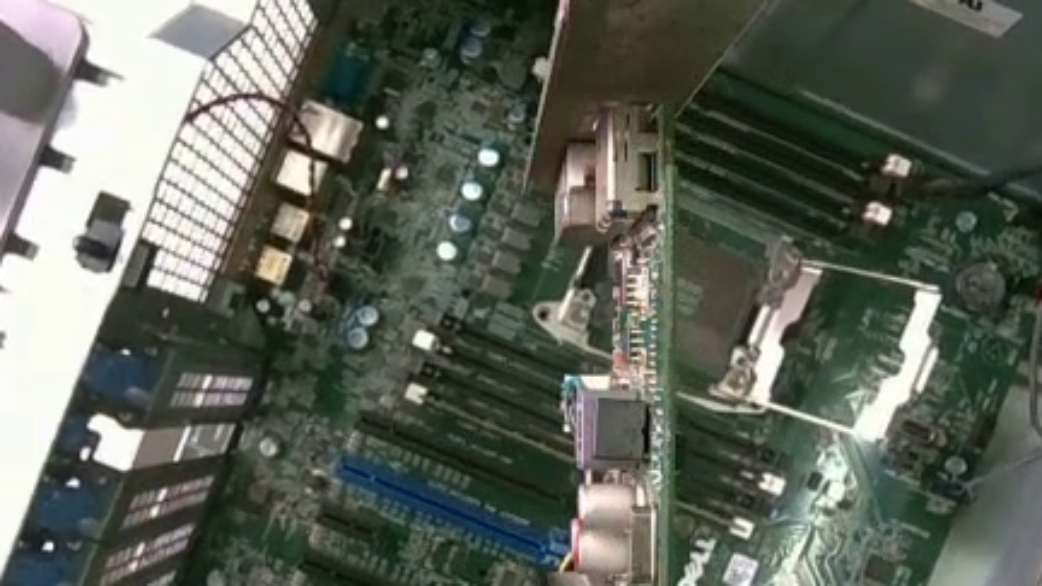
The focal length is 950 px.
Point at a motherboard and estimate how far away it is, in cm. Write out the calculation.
Position in the image: (816, 329)
Opposite edges: (264, 325), (928, 574)
Apparent size = sqrt((928 - 264)**2 + (574 - 325)**2) = 709 px
True size ~ 29.2 cm
Distance from the camera = focal length * true size / apparent size = 950 * 29.2 / 709 = 39.1 cm
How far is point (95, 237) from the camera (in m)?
0.24
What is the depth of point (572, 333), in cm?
38.6
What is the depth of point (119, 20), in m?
0.40
